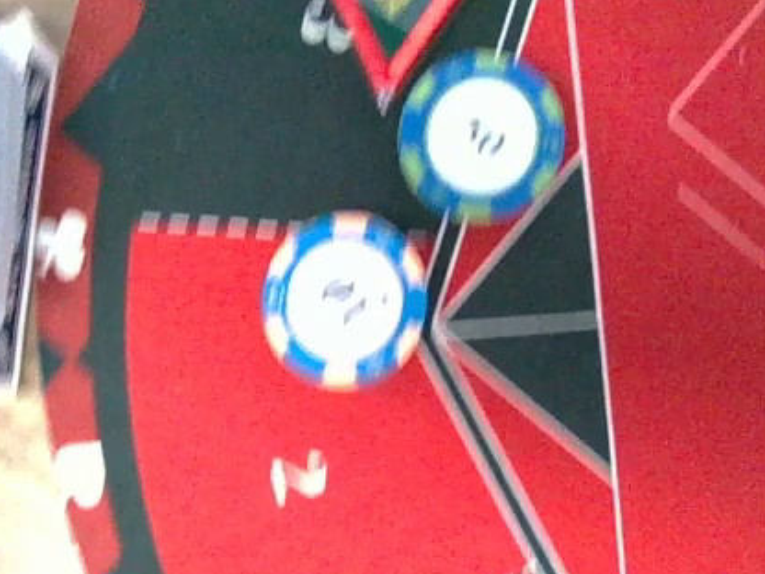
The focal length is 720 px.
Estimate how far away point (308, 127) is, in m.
0.18
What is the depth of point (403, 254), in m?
0.17
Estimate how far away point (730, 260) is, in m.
0.18
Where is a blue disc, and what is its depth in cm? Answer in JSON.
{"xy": [480, 131], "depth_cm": 17.3}
